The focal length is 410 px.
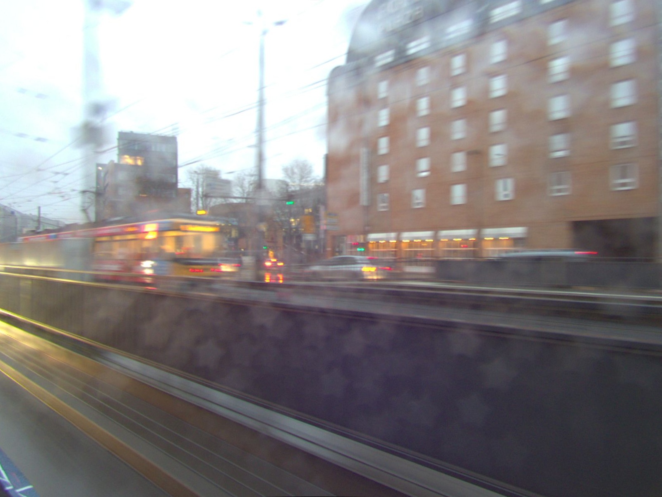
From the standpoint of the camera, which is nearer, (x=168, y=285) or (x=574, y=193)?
(x=168, y=285)

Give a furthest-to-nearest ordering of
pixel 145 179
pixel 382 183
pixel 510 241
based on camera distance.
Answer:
pixel 145 179 > pixel 382 183 > pixel 510 241

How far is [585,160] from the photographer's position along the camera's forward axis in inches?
1174

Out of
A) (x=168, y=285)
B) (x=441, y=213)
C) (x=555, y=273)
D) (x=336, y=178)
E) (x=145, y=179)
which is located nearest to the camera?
(x=555, y=273)

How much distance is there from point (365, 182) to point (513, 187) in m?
14.1

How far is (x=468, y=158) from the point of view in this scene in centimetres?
3541

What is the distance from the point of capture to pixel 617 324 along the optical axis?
9.18 m

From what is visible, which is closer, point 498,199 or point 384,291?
point 384,291

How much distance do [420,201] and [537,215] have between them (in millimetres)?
10121

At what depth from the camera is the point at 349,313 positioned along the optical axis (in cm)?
1038

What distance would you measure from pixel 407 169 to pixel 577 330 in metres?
32.5

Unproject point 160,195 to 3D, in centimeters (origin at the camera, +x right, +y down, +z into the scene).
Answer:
(-2960, -897, 7061)

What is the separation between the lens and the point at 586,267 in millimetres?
12720

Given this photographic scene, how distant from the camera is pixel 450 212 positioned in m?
36.4

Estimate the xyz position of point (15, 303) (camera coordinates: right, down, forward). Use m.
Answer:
(-5.50, 0.93, 7.03)

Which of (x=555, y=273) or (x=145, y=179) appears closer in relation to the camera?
(x=555, y=273)

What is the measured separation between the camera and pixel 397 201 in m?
40.0

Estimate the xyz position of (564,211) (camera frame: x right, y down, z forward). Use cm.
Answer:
(1700, -259, 3059)

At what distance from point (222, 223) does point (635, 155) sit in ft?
89.4

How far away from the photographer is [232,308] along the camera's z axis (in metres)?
11.2

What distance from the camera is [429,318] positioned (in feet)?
32.5

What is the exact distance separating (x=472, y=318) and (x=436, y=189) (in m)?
29.3

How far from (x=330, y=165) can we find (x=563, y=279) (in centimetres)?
3423
